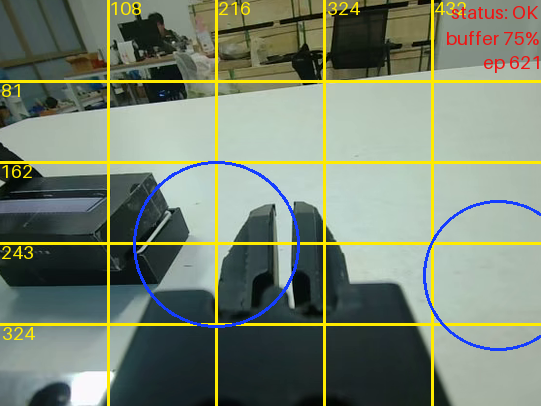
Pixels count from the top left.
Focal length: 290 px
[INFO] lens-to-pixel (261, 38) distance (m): 2.51
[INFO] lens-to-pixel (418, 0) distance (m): 2.10
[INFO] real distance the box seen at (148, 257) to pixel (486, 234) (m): 0.18
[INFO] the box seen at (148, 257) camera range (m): 0.15
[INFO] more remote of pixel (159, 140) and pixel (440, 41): pixel (440, 41)
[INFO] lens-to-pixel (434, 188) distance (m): 0.20
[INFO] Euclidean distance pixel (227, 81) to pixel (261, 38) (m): 0.47
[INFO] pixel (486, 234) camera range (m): 0.15
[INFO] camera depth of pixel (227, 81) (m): 2.48
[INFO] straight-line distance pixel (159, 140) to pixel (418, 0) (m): 2.48
